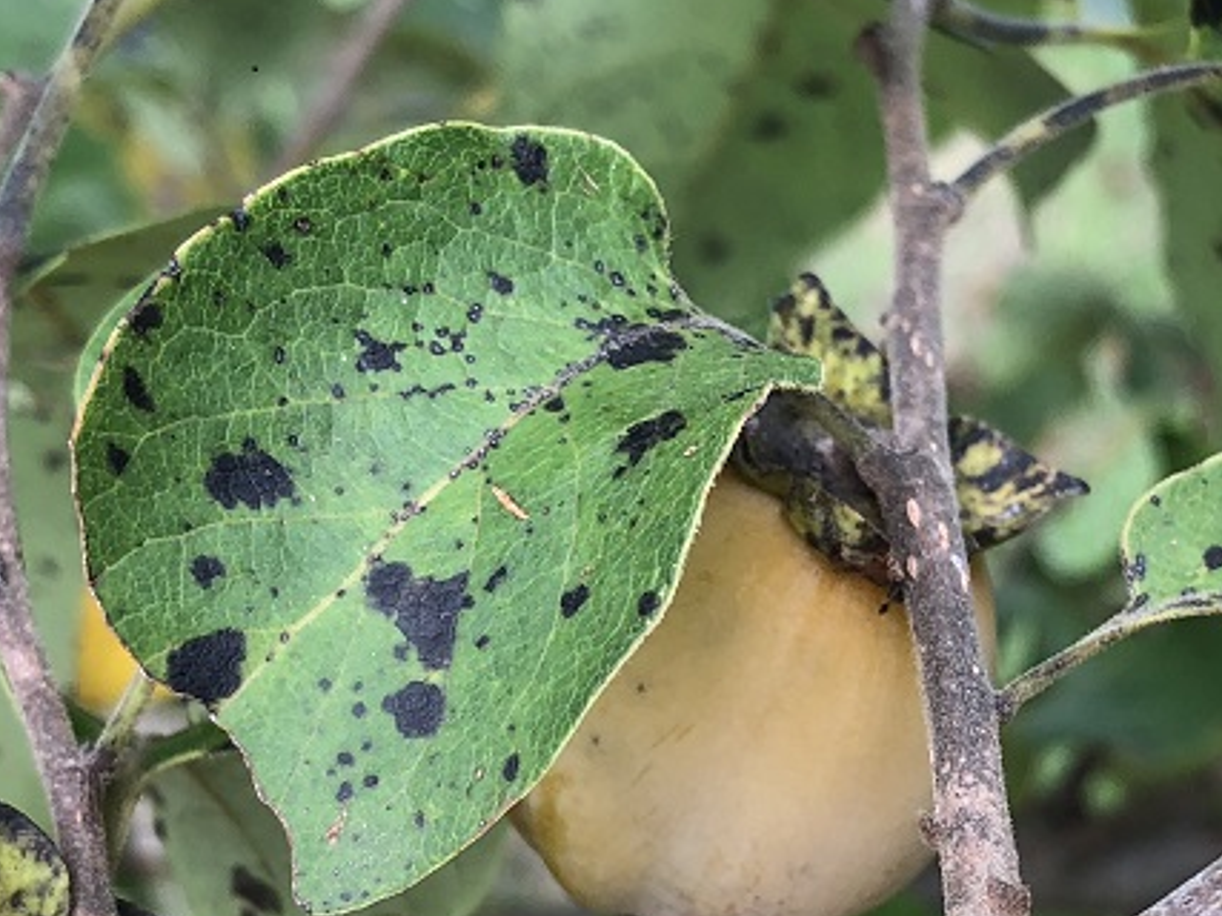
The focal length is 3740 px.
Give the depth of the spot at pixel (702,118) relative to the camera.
344 mm
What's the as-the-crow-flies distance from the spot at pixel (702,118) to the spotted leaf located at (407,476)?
139 mm
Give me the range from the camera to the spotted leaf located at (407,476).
212 mm
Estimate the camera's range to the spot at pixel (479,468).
213 mm
